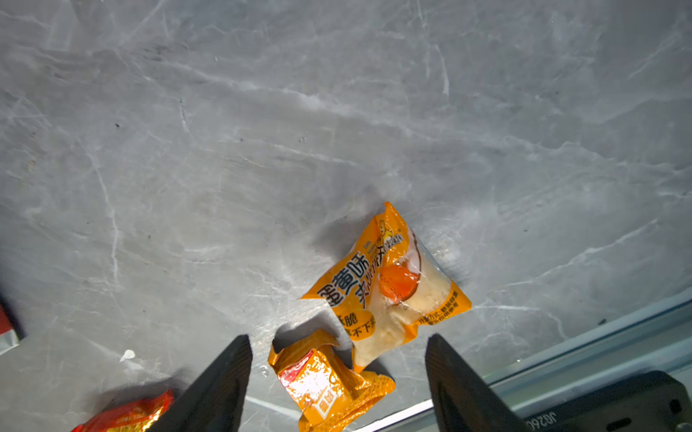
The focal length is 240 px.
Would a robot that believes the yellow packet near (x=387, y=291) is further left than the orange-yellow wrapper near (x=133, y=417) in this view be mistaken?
yes
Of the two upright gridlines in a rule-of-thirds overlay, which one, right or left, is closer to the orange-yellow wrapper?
left
